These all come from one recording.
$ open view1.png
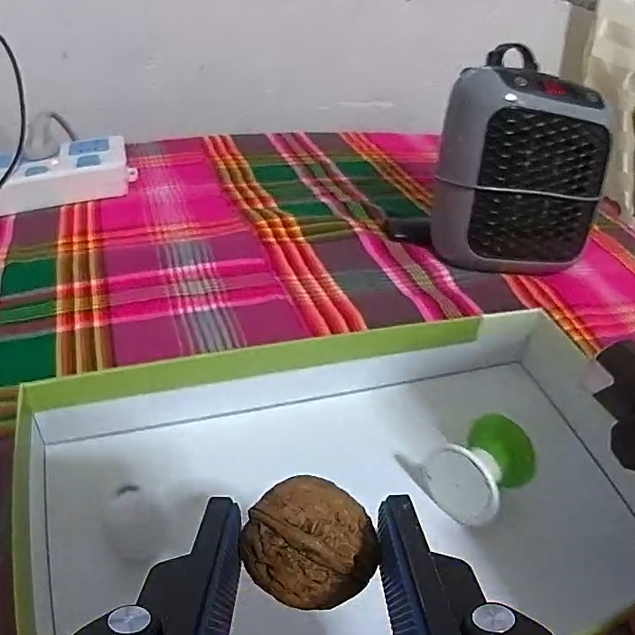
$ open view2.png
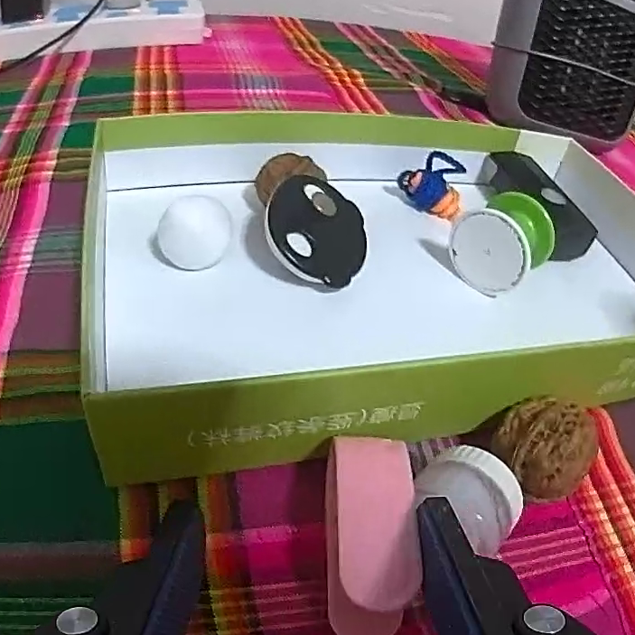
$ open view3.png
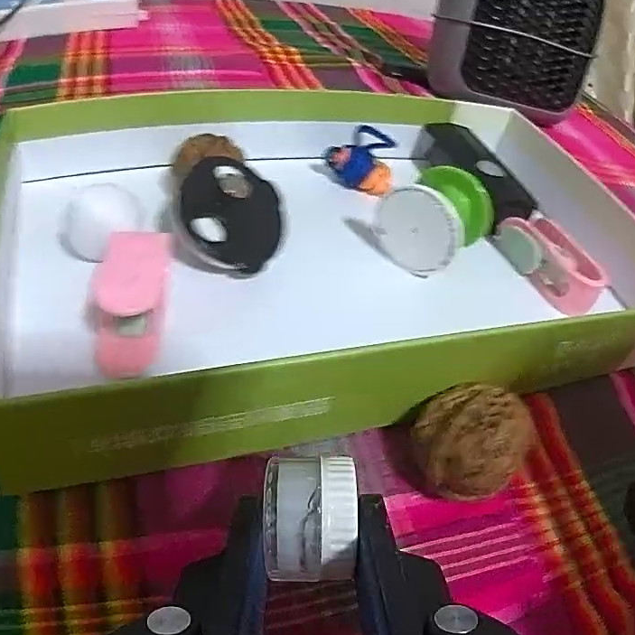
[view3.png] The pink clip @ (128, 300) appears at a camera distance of 5.2in.
